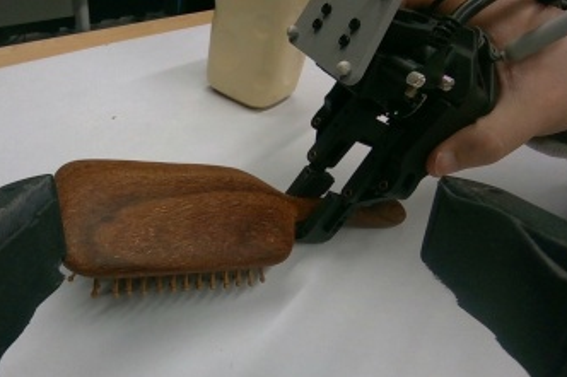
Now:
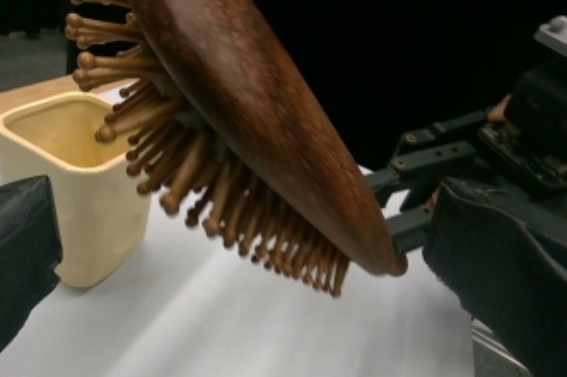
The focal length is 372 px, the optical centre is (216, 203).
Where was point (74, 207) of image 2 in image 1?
[271, 26]
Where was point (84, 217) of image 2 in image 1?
[276, 35]
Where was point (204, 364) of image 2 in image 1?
[348, 156]
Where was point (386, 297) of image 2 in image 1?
hidden
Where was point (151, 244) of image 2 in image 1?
[297, 98]
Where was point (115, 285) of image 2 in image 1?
[277, 113]
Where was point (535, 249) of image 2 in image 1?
on the gripper
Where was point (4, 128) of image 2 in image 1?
out of view
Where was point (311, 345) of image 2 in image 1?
hidden
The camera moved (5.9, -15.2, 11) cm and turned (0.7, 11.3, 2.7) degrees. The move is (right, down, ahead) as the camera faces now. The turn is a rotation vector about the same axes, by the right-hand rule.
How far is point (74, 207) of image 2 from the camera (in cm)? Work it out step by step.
In image 1: (271, 26)
Lens distortion: small
Corrected for the turn = (271, 26) rotated by (-0.7, -11.3, -2.7) degrees = (189, 32)
Parallax in y = 32 - 207 = -175 px
Pixels from centre = 32 - 203 = -171 px
Depth = (focal length * move down - pixels from centre * move ahead) / parallax = (372 * (-15.2) - (-171) * 11) / (-175) = (-5654.4 - (-1881)) / (-175) = -3773.4 / (-175) = 21.6 cm
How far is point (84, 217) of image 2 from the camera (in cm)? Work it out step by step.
In image 1: (276, 35)
Lens distortion: small
Corrected for the turn = (276, 35) rotated by (-0.7, -11.3, -2.7) degrees = (194, 41)
Parallax in y = 41 - 217 = -176 px
Pixels from centre = 41 - 203 = -162 px
Depth = (focal length * move down - pixels from centre * move ahead) / parallax = (372 * (-15.2) - (-162) * 11) / (-176) = (-5654.4 - (-1782)) / (-176) = -3872.4 / (-176) = 22.0 cm
